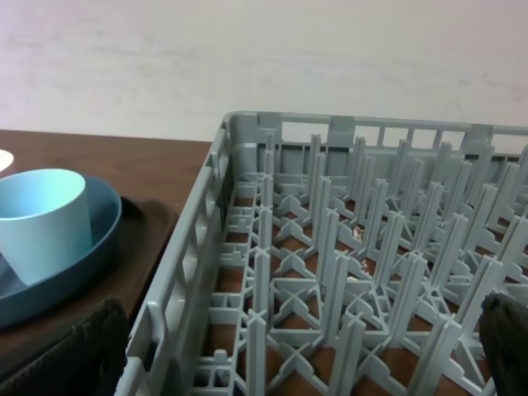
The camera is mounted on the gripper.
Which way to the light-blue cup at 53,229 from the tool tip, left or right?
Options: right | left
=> left
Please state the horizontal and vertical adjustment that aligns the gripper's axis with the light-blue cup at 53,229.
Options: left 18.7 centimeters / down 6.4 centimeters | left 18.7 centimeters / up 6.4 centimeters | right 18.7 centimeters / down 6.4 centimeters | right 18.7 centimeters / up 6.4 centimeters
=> left 18.7 centimeters / down 6.4 centimeters
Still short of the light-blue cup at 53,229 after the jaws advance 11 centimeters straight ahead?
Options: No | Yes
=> Yes
